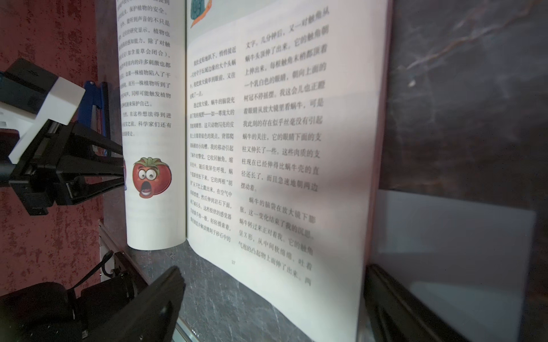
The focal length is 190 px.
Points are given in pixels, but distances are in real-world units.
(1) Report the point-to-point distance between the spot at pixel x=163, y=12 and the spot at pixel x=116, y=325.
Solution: 218 mm.
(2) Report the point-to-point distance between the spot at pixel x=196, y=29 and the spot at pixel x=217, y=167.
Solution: 118 mm.
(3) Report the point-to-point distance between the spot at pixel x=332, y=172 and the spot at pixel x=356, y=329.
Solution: 78 mm.
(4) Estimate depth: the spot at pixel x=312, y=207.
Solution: 108 mm.
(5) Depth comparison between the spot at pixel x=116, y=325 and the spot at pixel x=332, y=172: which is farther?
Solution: The spot at pixel x=332, y=172.
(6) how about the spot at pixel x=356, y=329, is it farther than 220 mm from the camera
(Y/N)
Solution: N.
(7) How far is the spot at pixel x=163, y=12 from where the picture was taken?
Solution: 175 mm.
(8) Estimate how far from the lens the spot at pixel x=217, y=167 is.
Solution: 160 mm.
